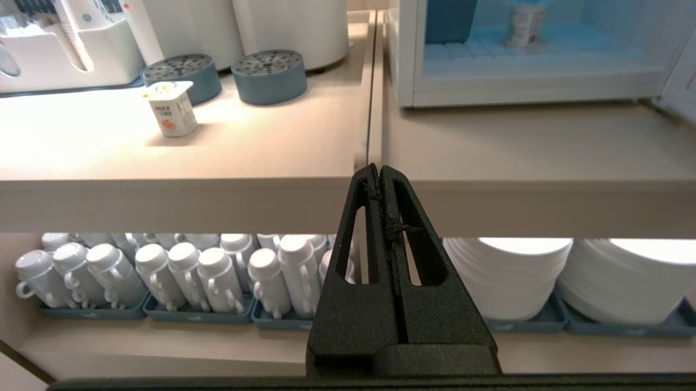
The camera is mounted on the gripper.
> Need depth of the door from the camera.
approx. 43.2 cm
> So how long's the cup?
approx. 7.9 cm
> Where along the depth axis is the cup, counting from the camera?
approx. 47.6 cm
